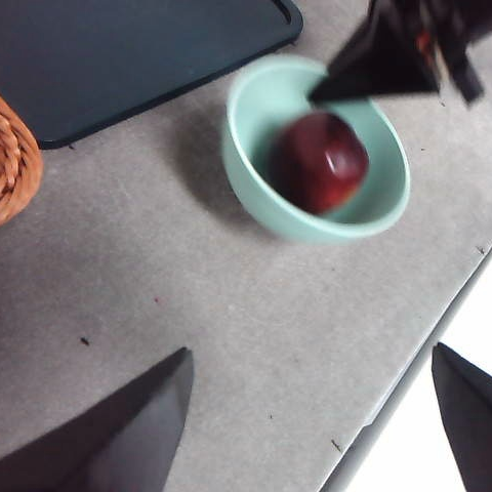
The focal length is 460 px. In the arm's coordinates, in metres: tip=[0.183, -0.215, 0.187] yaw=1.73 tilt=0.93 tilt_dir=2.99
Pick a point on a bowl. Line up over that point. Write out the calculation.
Bowl: at (318, 224)
Where the gripper would land: (201, 439)
Gap right in the image ≈ 0.042 m
Gap up in the image ≈ 0.110 m
Image right, in the arm's axes = (cos(yaw), sin(yaw)) = (cos(1.73), sin(1.73)) = (-0.159, 0.987)
Image up, in the arm's axes = (-sin(yaw), cos(yaw)) = (-0.987, -0.159)
Move = gap right · image right + gap up · image up = 0.042 · (-0.159, 0.987) + 0.110 · (-0.987, -0.159) = (-0.115, 0.024) m
Goal = tip + move = (0.183, -0.215) + (-0.115, 0.024) = (0.068, -0.191) m
Length of the move = √((-0.115)² + 0.024²) = 0.117 m
Lined up before moving (within 0.02 m)? 0.117 ≥ 0.02, so no
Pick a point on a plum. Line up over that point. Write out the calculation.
Plum: at (322, 162)
Where the gripper would land: (201, 439)
Gap right in the image ≈ 0.043 m
Gap up in the image ≈ 0.151 m
Image right, in the arm's axes = (cos(yaw), sin(yaw)) = (cos(1.73), sin(1.73)) = (-0.159, 0.987)
Image up, in the arm's axes = (-sin(yaw), cos(yaw)) = (-0.987, -0.159)
Move = gap right · image right + gap up · image up = 0.043 · (-0.159, 0.987) + 0.151 · (-0.987, -0.159) = (-0.156, 0.018) m
Goal = tip + move = (0.183, -0.215) + (-0.156, 0.018) = (0.027, -0.197) m
Length of the move = √((-0.156)² + 0.018²) = 0.157 m
Lined up before moving (within 0.02 m)? 0.157 ≥ 0.02, so no
